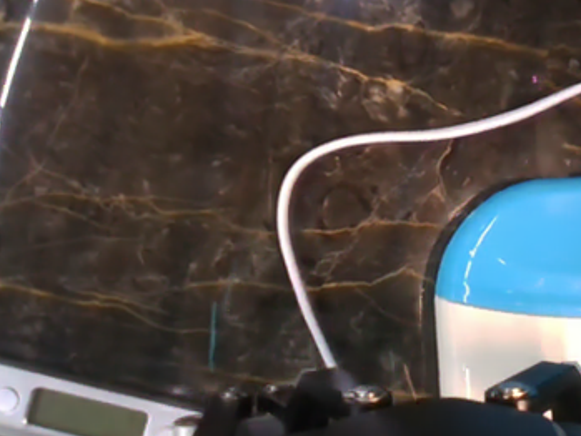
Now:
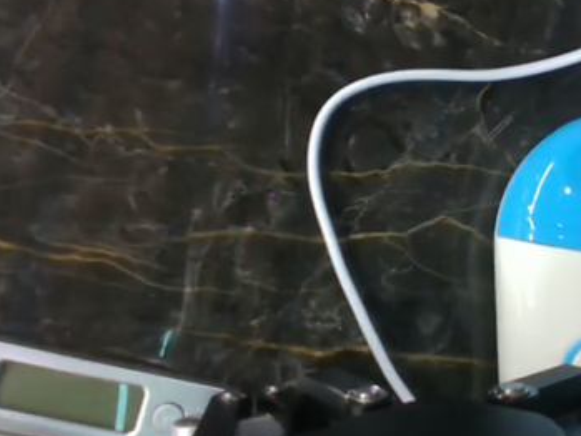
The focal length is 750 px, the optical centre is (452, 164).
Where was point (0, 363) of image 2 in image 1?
[36, 390]
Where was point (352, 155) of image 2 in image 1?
[325, 215]
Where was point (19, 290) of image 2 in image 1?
[52, 329]
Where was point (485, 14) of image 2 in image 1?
[444, 88]
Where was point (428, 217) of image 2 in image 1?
[392, 269]
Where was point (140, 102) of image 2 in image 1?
[147, 174]
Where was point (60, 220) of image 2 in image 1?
[84, 273]
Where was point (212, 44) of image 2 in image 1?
[206, 123]
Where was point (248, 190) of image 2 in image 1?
[235, 247]
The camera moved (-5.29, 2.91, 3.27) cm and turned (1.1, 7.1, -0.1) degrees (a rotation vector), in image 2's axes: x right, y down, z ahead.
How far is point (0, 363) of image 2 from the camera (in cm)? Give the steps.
Match in image 1: (36, 390)
Lens distortion: small
Without the rotation = (36, 390) rotated by (-1.1, -7.1, 0.1) degrees = (-99, 424)
Disparity in x = -99 - 0 = -99 px
Pixels from centre = -99 - 452 = -551 px
Depth = (focal length · move right - pixels from centre · move ahead) / disparity = (750 · (-5.29) - (-551) · 3.27) / (-99) = (-3967.5 - (-1801.77)) / (-99) = -2165.73 / (-99) = 21.9 cm
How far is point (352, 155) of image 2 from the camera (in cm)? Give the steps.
Match in image 1: (325, 215)
Lens distortion: small
Without the rotation = (325, 215) rotated by (-1.1, -7.1, 0.1) degrees = (226, 231)
Disparity in x = 226 - 352 = -126 px
Pixels from centre = 226 - 452 = -226 px
Depth = (focal length · move right - pixels from centre · move ahead) / disparity = (750 · (-5.29) - (-226) · 3.27) / (-126) = (-3967.5 - (-739.02)) / (-126) = -3228.48 / (-126) = 25.6 cm
